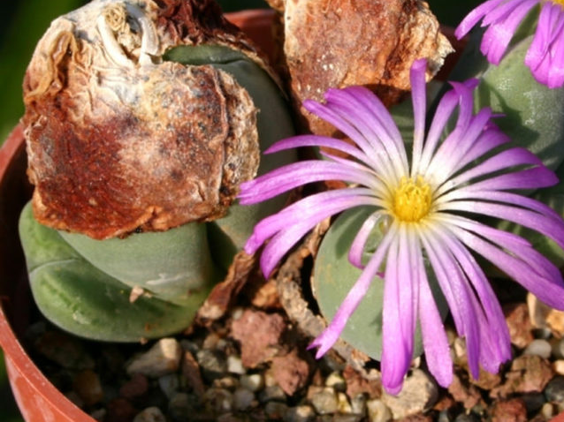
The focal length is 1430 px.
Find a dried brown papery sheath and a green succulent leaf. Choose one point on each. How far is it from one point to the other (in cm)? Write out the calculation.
Dried brown papery sheath: at (135, 116), depth ~ 13.9 cm
Green succulent leaf: at (268, 135), depth ~ 14.8 cm
Difference in the image plane ~ 1.3 cm
Depth difference = 14.8 - 13.9 = 0.9 cm
Distance = sqrt(difference in the image plane**2 + depth difference**2) = sqrt(1.3**2 + 0.9**2) = 1.6 cm
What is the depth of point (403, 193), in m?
0.140
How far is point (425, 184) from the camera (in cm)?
14.2
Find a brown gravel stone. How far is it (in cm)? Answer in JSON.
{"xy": [525, 376], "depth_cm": 16.1}
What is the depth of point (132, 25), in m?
0.142
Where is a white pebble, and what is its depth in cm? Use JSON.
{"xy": [157, 359], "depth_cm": 16.2}
